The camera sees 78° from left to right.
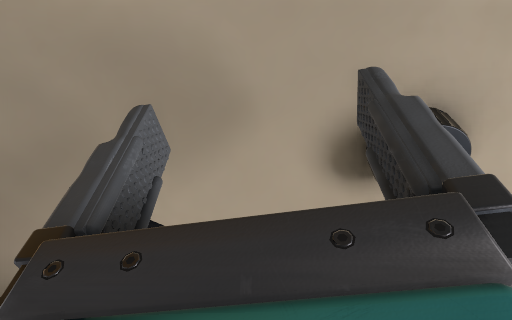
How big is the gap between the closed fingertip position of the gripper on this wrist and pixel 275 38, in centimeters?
5.4

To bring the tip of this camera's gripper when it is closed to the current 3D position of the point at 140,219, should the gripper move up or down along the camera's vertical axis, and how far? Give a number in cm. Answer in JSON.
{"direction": "down", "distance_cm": 4.5}

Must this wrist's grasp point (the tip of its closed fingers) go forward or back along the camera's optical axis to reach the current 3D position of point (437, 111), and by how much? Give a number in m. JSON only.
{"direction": "forward", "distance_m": 0.048}

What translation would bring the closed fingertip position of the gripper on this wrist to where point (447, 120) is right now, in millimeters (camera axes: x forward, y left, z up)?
(41, -116, 2)

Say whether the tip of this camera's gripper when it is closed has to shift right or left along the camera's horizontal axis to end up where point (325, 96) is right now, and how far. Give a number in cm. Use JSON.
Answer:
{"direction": "right", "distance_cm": 4.4}

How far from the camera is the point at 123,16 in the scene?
0.171 m

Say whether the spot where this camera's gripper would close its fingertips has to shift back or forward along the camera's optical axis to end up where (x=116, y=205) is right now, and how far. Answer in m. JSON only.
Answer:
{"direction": "back", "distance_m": 0.043}

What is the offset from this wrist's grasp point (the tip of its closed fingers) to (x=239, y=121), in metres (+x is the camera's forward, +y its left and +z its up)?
(0.061, 0.011, 0.003)

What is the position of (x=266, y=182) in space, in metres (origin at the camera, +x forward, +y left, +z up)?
(0.247, -0.008, -0.018)

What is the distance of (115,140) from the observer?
12.5 centimetres

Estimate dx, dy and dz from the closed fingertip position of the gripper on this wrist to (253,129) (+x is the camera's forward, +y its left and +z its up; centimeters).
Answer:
(6.5, 0.2, -0.2)

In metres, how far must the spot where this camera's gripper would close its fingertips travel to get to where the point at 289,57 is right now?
0.054

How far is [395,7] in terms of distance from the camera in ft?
0.551

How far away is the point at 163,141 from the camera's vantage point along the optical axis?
15.6cm

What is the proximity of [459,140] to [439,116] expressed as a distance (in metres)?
0.019

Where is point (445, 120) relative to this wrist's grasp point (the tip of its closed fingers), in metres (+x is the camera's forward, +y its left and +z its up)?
(0.040, -0.115, 0.001)

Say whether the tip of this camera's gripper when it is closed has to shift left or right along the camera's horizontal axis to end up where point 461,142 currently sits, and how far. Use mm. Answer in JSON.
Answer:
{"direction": "right", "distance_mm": 127}

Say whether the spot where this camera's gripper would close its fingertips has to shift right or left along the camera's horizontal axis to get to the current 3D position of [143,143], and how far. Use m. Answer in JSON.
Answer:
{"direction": "left", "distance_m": 0.048}
